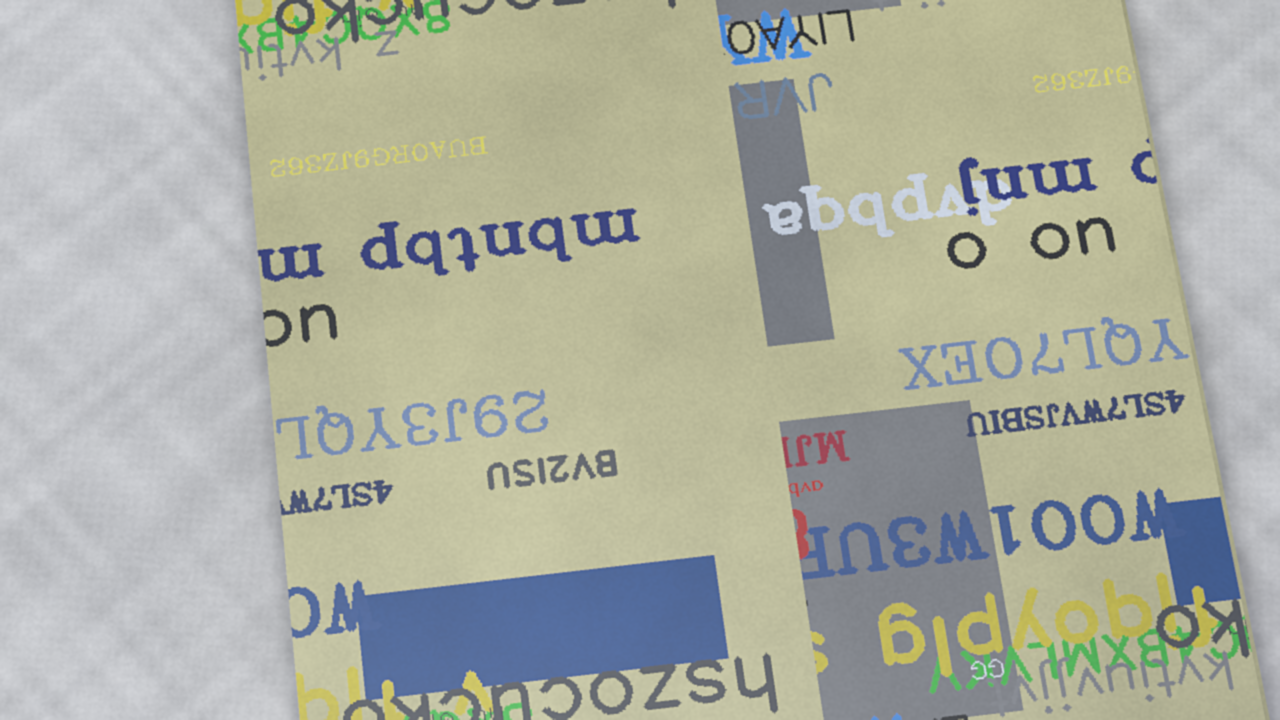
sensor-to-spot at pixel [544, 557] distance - 73.6 centimeters.
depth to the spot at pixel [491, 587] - 73.3 centimeters.
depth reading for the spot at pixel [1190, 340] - 75.5 centimeters.
